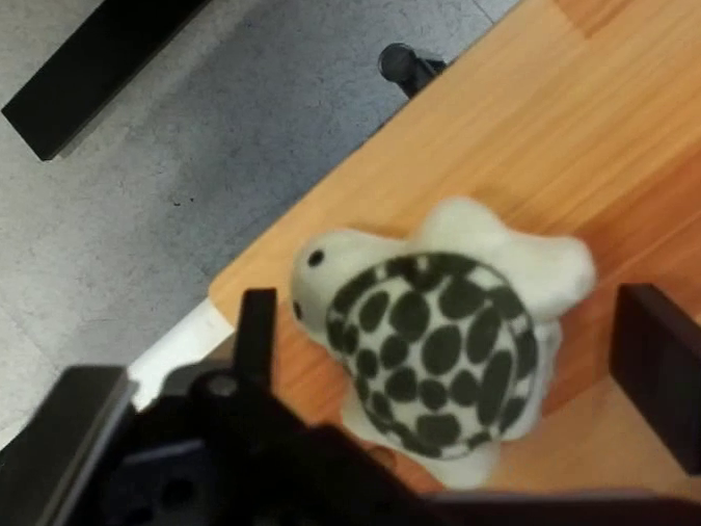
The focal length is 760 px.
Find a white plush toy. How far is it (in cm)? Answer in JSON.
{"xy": [434, 310], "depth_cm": 14.6}
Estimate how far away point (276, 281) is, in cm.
18.9
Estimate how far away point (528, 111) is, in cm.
16.7
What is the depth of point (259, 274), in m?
0.19
